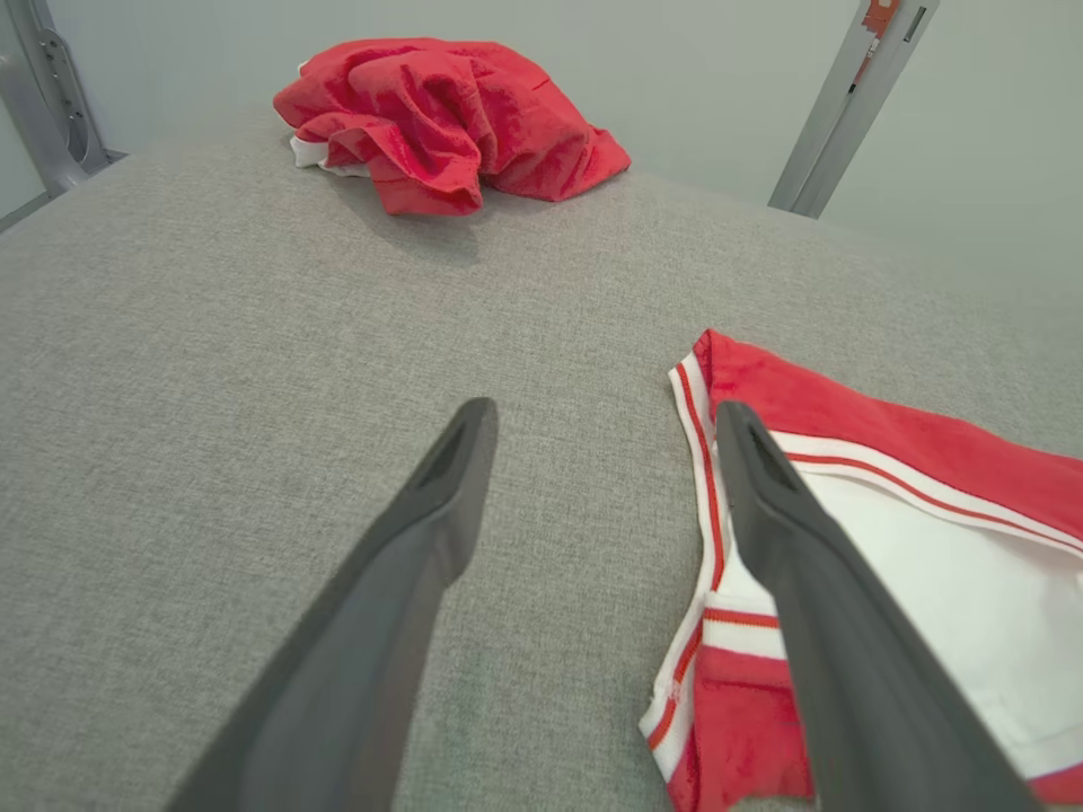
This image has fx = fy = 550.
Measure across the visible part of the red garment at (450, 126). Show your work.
Physical size ~ 17.2 cm
Edge pixels: (293, 126), (592, 126)
Size in pixels = 592 - 293 = 299 px
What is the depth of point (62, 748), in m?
0.14
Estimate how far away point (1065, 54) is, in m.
0.57
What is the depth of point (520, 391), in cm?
23.4
